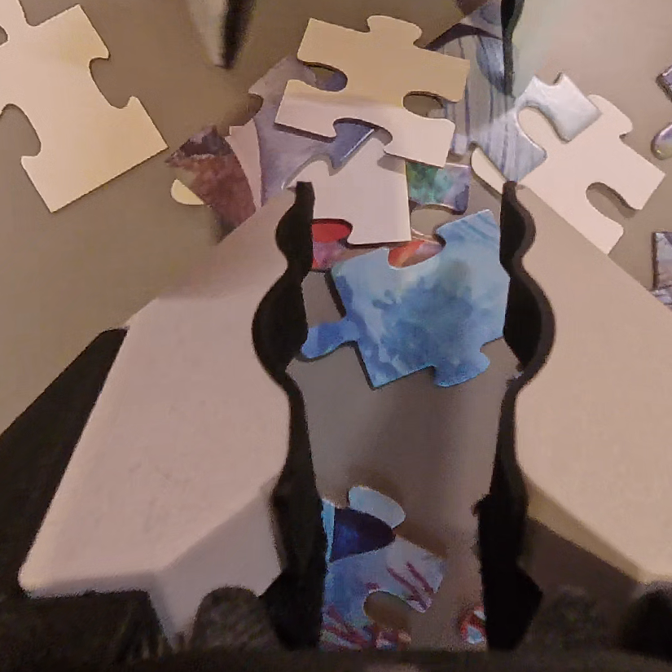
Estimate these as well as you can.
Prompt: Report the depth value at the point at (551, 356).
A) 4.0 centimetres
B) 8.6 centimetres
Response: B)

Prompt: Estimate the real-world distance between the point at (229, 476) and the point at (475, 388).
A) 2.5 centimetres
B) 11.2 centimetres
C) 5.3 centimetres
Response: B)

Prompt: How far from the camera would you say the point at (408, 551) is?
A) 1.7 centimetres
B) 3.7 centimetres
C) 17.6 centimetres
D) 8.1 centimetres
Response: C)

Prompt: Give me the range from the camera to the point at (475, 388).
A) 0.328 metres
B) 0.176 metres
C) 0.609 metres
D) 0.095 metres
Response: B)

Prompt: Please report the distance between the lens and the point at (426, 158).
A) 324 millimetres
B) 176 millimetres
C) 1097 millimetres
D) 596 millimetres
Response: B)

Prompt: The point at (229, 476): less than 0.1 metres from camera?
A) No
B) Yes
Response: B)

